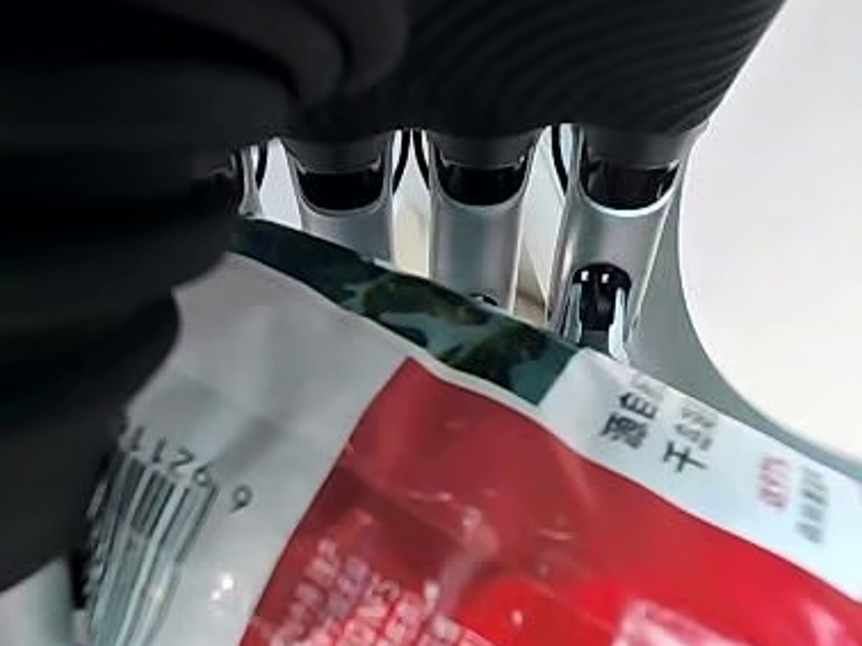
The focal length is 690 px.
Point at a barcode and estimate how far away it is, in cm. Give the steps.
Location: (149, 507)
Edge pixels: (91, 645), (169, 465)
Apparent size = √((169 - 91)² + (645 - 465)²) = 196 px
Actual size ≈ 2.3 cm
Distance = focal length × actual size / apparent size = 690 × 2.3 / 196 = 8.1 cm
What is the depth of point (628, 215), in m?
0.123
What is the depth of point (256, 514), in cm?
7.4
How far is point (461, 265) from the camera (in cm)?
14.3
